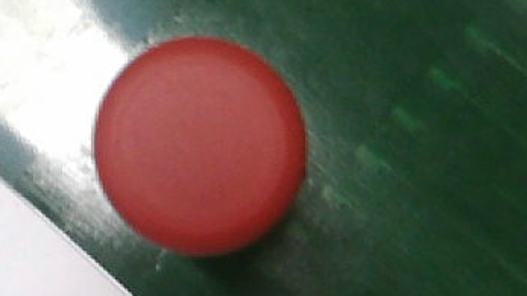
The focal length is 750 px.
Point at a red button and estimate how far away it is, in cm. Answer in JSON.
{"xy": [201, 144], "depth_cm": 12.1}
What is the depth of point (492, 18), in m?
0.207
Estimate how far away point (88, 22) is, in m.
0.203
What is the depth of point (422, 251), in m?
0.208
